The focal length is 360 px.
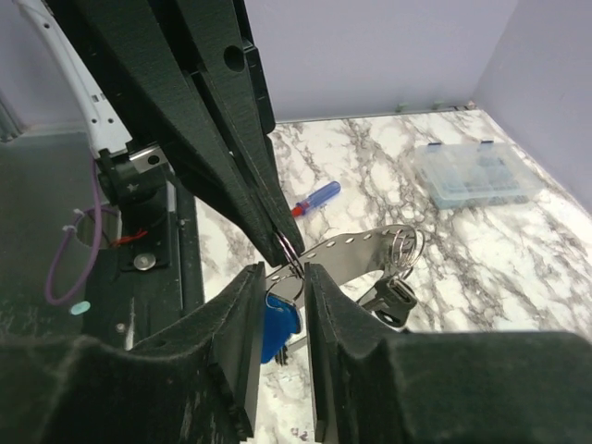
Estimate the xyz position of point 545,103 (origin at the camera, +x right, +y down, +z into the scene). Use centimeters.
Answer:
(51.0, -25.1, 74.0)

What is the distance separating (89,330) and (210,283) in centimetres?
16.3

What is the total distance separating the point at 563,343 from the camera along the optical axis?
34 mm

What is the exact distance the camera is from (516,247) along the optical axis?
0.61 metres

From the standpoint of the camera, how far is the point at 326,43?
735 mm

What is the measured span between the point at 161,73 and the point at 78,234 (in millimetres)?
523

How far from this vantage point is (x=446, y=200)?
2.061ft

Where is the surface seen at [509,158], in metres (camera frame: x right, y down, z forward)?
(0.417, -0.131, 0.713)

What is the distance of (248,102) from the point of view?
14.0 centimetres

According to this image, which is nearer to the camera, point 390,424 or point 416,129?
point 390,424

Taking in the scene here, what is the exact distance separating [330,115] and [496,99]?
15.72 inches

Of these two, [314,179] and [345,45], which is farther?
[345,45]

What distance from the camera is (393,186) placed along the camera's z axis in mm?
682

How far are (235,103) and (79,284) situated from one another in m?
0.48

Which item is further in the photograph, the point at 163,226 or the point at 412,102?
the point at 412,102

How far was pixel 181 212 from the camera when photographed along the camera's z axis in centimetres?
60.3

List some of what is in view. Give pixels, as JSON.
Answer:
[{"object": "clear plastic box", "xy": [474, 174]}, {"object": "dark-headed key", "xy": [393, 297]}, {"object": "blue-headed key", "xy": [280, 328]}]

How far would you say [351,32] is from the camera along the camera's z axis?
0.73 metres
